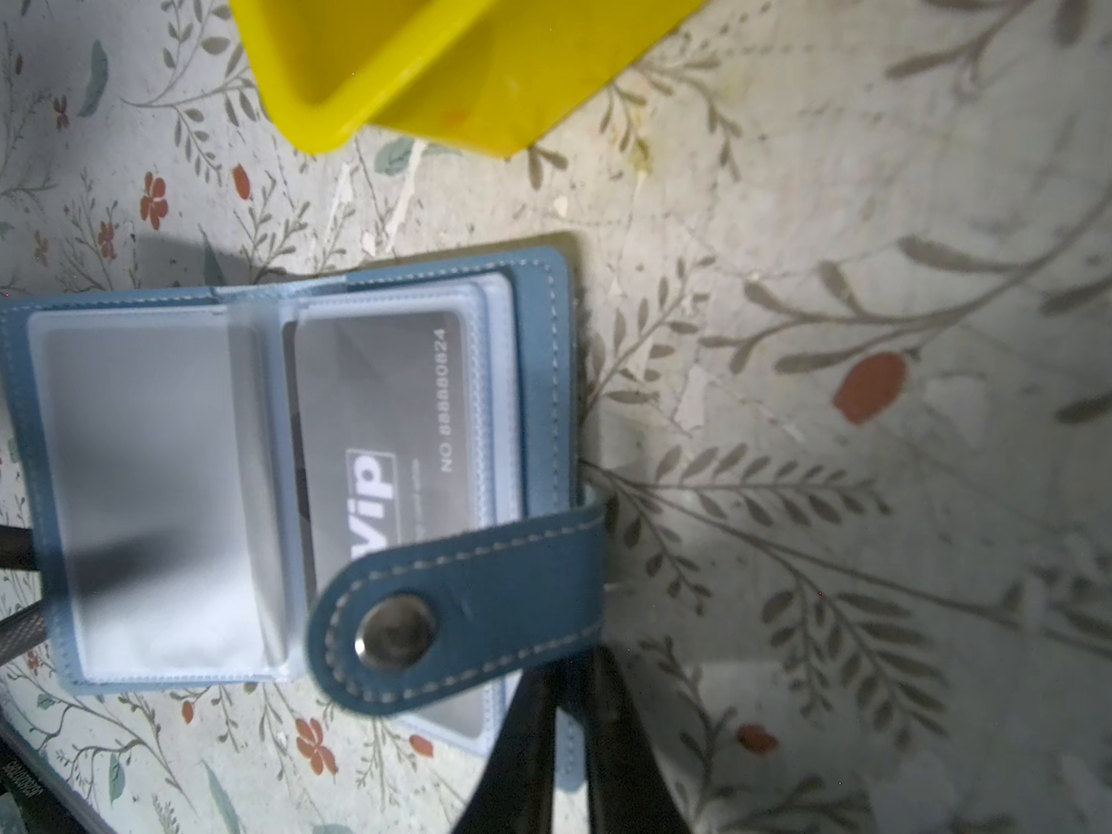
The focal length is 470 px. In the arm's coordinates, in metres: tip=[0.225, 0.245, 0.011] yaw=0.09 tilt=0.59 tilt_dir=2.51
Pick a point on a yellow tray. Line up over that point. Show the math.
Yellow tray: pixel (319, 50)
Where the gripper would land: (577, 676)
Gap right in the image ≈ -0.021 m
Gap up in the image ≈ 0.098 m
Image right, in the arm's axes = (cos(yaw), sin(yaw)) = (cos(0.09), sin(0.09)) = (0.996, 0.090)
Image up, in the arm's axes = (-sin(yaw), cos(yaw)) = (-0.090, 0.996)
Move = gap right * image right + gap up * image up = -0.021 * (0.996, 0.090) + 0.098 * (-0.090, 0.996) = (-0.030, 0.096) m
Target = tip + move = (0.225, 0.245) + (-0.030, 0.096) = (0.195, 0.341) m
Distance to move = sqrt((-0.030)^2 + 0.096^2) = 0.101 m
Lined up before moving (within 0.02 m)? 0.101 >= 0.02, so no
